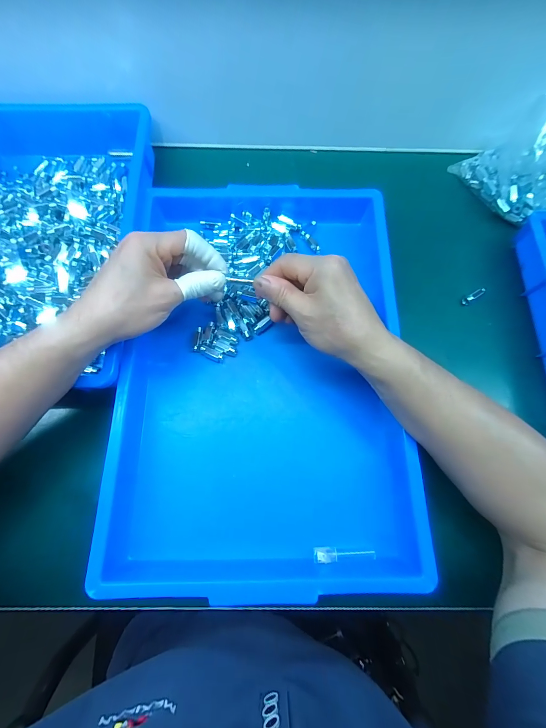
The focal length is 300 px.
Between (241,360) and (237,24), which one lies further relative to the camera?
(237,24)

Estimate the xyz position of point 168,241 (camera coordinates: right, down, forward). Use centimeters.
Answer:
(-8.9, -10.4, 25.7)

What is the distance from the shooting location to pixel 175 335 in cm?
34.9

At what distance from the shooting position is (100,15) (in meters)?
0.389

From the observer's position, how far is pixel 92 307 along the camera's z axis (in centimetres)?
23.7

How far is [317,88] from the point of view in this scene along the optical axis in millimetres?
492

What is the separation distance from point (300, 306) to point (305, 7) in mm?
503

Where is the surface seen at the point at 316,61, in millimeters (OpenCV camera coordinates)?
(69, -476, 476)

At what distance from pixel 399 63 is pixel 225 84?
10.67 inches

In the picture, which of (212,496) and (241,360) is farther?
(241,360)

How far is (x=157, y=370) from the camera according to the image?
0.342m

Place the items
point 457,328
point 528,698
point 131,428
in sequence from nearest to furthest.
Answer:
point 528,698, point 131,428, point 457,328

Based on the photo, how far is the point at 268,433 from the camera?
0.329m

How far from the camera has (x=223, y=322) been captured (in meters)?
0.354

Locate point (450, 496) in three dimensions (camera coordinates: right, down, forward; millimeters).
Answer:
(179, 134, 305)

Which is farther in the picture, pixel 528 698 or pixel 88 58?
pixel 88 58

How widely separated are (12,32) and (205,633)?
78.2cm

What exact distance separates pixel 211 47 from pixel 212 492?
0.618 meters

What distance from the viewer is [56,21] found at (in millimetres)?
390

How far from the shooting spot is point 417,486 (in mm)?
273

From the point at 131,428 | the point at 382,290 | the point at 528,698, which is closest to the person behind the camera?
the point at 528,698

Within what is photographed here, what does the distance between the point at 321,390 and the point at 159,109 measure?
52.1 cm

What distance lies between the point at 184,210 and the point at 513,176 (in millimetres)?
440
